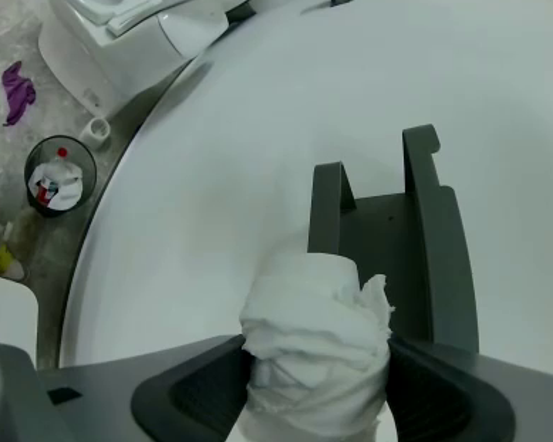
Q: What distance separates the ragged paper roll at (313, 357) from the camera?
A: 6.8 cm
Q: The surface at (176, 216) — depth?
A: 38.7 cm
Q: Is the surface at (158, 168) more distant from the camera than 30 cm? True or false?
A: True
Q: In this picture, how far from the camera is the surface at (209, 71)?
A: 75.5 cm
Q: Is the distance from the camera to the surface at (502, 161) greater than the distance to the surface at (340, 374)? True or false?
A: True
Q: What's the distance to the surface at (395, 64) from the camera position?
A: 28.2 cm
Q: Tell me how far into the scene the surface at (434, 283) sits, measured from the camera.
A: 8.1 cm
